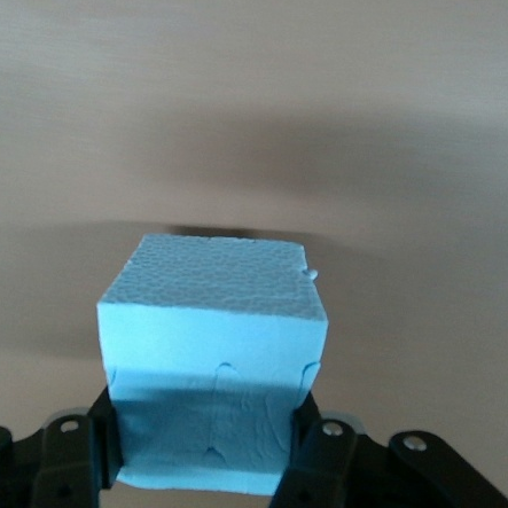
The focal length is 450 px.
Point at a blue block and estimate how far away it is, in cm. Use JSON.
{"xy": [213, 323], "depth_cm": 11.5}
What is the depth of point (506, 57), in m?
0.170
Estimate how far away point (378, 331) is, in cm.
20.2
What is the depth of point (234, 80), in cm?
16.8
